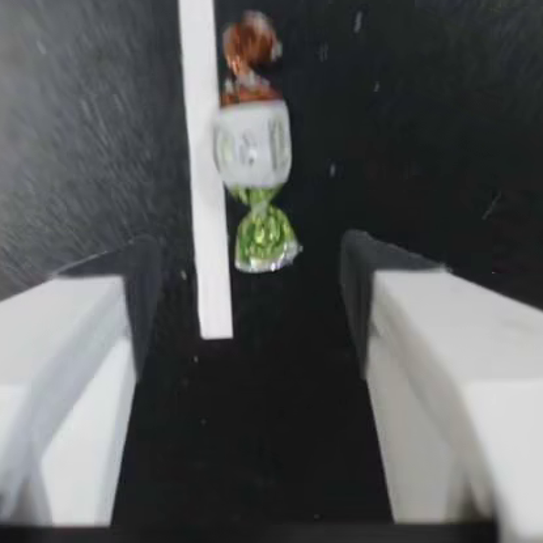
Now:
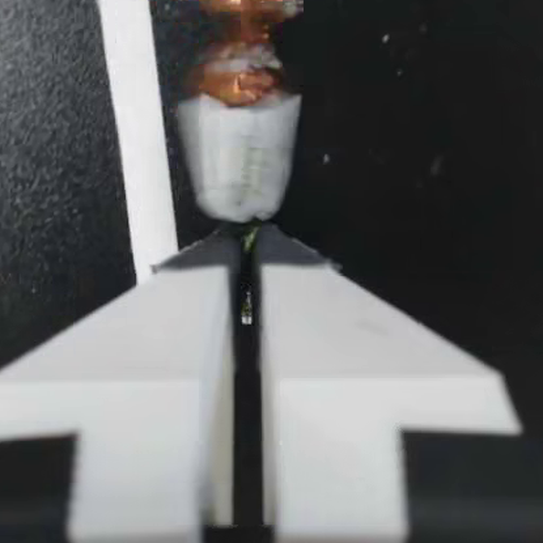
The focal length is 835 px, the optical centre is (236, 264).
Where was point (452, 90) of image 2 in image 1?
[420, 136]
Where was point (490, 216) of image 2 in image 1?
[449, 225]
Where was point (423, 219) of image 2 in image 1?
[402, 226]
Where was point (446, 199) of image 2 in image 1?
[418, 212]
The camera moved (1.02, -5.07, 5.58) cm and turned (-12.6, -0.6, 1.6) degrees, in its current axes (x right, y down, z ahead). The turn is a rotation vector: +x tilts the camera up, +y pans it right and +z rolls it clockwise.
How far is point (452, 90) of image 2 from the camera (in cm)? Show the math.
In image 1: (420, 136)
Lens distortion: small
Corrected for the turn = (420, 136) rotated by (12.6, 0.6, -1.6) degrees = (434, -68)
Shift in y = -68 - 90 = -158 px
Pixels from centre = -68 - 264 = -332 px
Depth = (focal length * move down - pixels from centre * move ahead) / shift = (835 * (-5.07) - (-332) * 5.58) / (-158) = (-4233.45 - (-1852.56)) / (-158) = -2380.89 / (-158) = 15.1 cm
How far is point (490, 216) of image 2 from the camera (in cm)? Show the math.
In image 1: (449, 225)
Lens distortion: small
Corrected for the turn = (449, 225) rotated by (12.6, 0.6, -1.6) degrees = (462, 29)
Shift in y = 29 - 216 = -187 px
Pixels from centre = 29 - 264 = -235 px
Depth = (focal length * move down - pixels from centre * move ahead) / shift = (835 * (-5.07) - (-235) * 5.58) / (-187) = (-4233.45 - (-1311.3)) / (-187) = -2922.15 / (-187) = 15.6 cm
